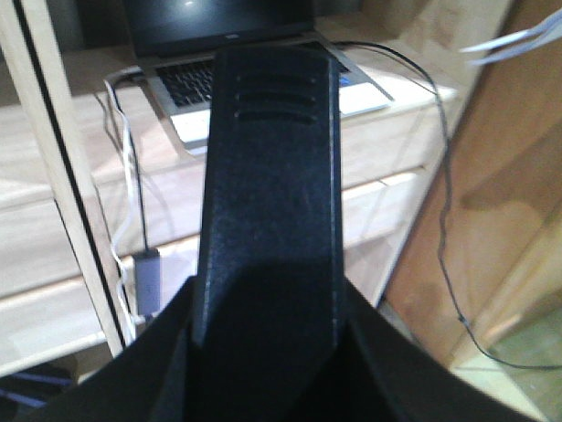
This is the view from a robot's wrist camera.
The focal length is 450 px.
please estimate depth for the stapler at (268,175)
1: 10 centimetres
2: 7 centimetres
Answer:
1
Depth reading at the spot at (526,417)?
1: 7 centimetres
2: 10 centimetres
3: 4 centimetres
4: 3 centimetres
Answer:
1
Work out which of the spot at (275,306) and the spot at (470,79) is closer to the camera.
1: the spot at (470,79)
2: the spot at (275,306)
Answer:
2
